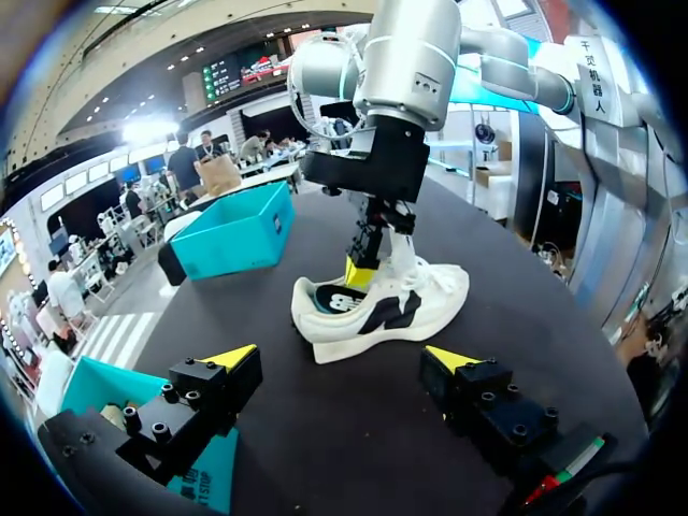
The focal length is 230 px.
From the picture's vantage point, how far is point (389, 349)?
1.031 ft

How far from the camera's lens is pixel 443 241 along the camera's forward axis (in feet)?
1.742

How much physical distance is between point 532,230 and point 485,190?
64.7cm

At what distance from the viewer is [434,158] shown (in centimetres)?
448.2

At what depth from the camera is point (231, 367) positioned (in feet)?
0.235

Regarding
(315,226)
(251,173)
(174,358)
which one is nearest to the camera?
(174,358)

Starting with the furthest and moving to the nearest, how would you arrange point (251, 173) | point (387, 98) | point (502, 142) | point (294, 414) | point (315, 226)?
point (251, 173) → point (502, 142) → point (315, 226) → point (294, 414) → point (387, 98)

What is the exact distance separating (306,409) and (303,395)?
0.023 metres

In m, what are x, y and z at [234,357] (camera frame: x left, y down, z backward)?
(0.044, 0.038, -0.080)

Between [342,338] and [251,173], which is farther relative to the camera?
[251,173]

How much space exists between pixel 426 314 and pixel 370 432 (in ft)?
0.567

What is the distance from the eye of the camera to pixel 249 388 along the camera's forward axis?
8.4 cm

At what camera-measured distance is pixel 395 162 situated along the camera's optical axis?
188 mm

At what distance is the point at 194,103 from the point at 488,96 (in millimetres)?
7512

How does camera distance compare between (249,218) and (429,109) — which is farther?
(249,218)

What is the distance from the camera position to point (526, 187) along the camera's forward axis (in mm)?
1452

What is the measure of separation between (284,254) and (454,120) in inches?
180.92

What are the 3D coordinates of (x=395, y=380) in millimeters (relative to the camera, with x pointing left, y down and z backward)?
(-71, 156, -271)

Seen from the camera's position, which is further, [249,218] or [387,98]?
[249,218]

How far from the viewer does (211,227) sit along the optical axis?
726mm

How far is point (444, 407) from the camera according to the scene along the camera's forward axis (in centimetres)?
7.4

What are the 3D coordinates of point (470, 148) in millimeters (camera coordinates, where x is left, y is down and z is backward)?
(-1404, -1254, -1970)

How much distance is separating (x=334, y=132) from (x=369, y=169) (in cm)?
493.9
